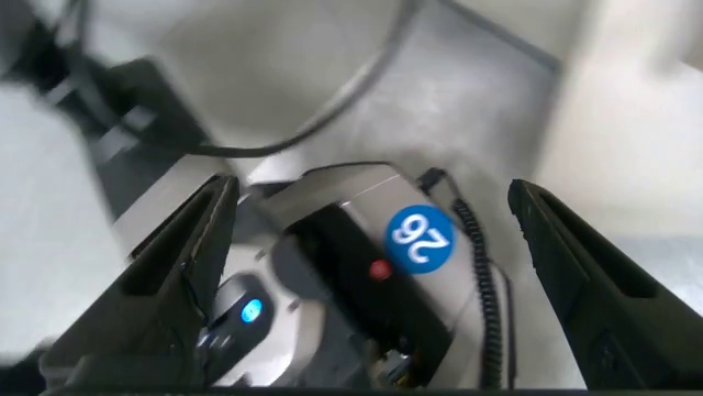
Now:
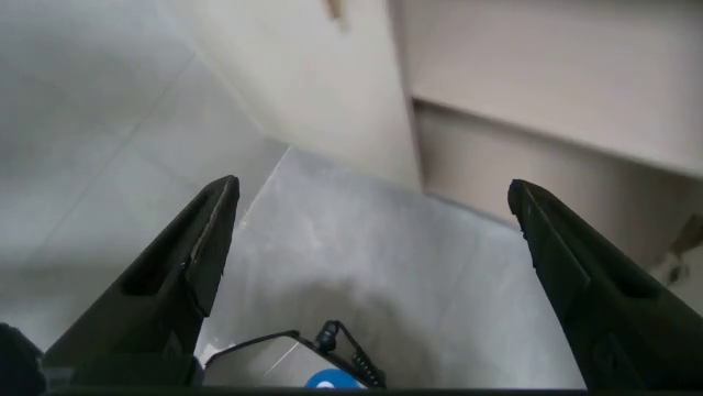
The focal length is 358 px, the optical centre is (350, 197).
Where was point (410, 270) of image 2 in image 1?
[530, 157]
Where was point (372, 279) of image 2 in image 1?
[484, 156]
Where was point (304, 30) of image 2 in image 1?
out of view
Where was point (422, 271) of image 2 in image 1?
[544, 161]
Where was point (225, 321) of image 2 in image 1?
[322, 159]
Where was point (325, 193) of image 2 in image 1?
[458, 58]
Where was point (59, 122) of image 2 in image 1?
out of view
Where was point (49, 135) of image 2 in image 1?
out of view
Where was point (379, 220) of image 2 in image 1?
[511, 99]
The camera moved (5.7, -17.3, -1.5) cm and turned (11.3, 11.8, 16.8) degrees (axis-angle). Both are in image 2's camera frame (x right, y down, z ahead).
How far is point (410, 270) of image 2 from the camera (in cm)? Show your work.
Match in image 1: (530, 157)
Lens distortion: small
Corrected for the turn = (530, 157) rotated by (-11.3, -11.8, -16.8) degrees = (437, 192)
Shift in y = 192 - 270 = -78 px
Pixels from centre = 192 - 197 = -5 px
Depth = (focal length * move down - pixels from centre * move ahead) / shift = (358 * (-17.3) - (-5) * (-1.5)) / (-78) = (-6193.4 - 7.5) / (-78) = -6200.9 / (-78) = 79.5 cm
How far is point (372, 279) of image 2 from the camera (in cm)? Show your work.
Match in image 1: (484, 156)
Lens distortion: small
Corrected for the turn = (484, 156) rotated by (-11.3, -11.8, -16.8) degrees = (398, 202)
Shift in y = 202 - 279 = -77 px
Pixels from centre = 202 - 197 = 5 px
Depth = (focal length * move down - pixels from centre * move ahead) / shift = (358 * (-17.3) - 5 * (-1.5)) / (-77) = (-6193.4 - (-7.5)) / (-77) = -6185.9 / (-77) = 80.3 cm
